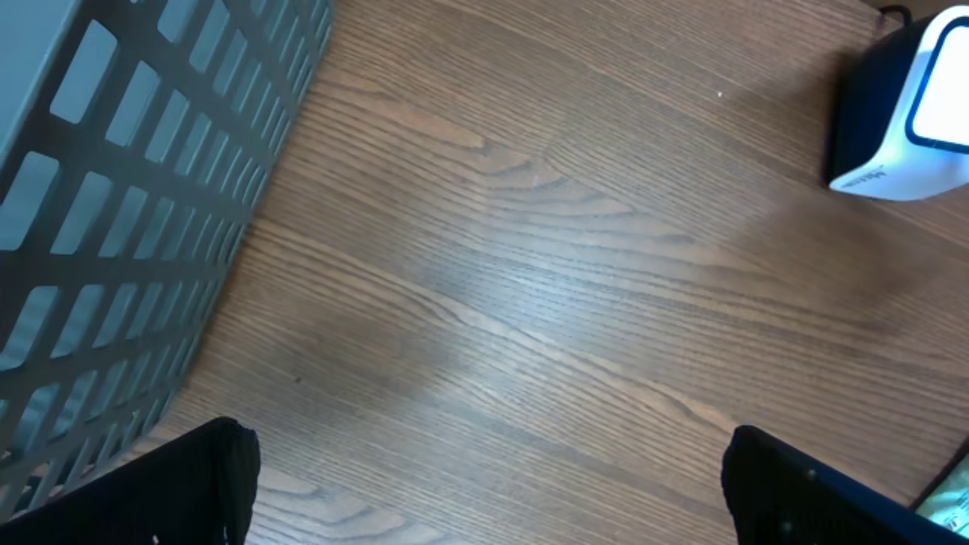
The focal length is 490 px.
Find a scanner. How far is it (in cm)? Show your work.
Location: (907, 106)
Edge pixels: (896, 31), (896, 200)
Size in the image = 200 - 31 = 169 px
True size ≈ 13.1 cm
Depth = focal length × true size / size in the image = 490 × 13.1 / 169 = 38.0 cm
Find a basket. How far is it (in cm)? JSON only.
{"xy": [121, 197], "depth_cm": 16.8}
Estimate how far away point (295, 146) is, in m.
0.358
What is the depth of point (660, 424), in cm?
38.9
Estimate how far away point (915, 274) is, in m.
0.424
